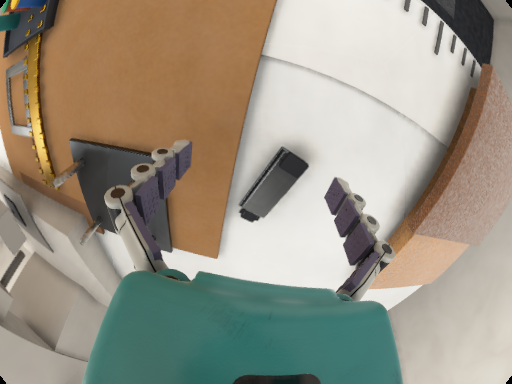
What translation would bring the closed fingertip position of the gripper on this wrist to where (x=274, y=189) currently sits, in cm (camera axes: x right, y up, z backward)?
(1.4, -1.5, -4.7)

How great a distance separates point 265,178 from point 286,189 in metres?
0.025

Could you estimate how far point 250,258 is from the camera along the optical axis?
29.4 centimetres

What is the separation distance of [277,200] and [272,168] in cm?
3.9

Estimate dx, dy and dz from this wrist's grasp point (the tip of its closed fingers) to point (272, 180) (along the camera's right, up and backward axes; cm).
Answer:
(1.1, -0.6, -4.1)

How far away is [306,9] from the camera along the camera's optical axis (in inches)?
4.11

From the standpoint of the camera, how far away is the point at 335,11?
101mm

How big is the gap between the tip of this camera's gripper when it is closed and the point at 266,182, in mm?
44

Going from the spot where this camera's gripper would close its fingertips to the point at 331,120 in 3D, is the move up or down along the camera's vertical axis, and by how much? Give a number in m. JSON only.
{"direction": "up", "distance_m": 0.053}

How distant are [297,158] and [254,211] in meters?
0.080

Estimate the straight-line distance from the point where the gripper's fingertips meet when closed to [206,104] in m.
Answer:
0.080

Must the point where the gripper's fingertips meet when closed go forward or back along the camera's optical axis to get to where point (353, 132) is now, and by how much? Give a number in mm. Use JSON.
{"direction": "forward", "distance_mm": 22}

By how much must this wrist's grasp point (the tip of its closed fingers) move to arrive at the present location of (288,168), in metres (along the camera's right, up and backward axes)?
(0.025, 0.005, -0.026)

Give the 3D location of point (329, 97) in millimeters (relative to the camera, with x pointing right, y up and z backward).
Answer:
(69, 89, -154)

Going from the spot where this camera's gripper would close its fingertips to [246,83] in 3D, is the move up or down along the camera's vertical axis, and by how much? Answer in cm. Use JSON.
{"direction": "up", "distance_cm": 7.5}

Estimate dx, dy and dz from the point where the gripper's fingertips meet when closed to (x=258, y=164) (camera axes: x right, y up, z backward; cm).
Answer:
(-0.3, 1.2, -5.0)

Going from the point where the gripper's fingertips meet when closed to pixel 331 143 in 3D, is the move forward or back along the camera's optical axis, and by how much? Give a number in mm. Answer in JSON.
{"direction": "forward", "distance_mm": 31}

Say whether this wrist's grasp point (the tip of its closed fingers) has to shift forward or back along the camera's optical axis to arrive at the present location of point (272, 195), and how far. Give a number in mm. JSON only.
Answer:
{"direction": "forward", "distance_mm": 51}

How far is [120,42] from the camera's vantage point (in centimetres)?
11.3

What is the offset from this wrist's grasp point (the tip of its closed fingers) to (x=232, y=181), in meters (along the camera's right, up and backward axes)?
(-0.032, -0.005, -0.064)
